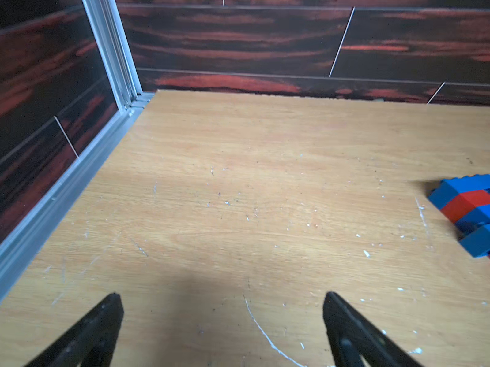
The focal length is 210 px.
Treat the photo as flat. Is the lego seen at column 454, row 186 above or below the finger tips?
In the photo, the lego seen at column 454, row 186 is above the finger tips.
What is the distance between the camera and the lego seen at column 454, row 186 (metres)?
Roughly 0.244 m.
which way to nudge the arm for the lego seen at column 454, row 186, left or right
The answer is right.
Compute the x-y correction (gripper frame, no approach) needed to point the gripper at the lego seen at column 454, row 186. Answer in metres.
It's 0.281 m to the right and 0.023 m down.
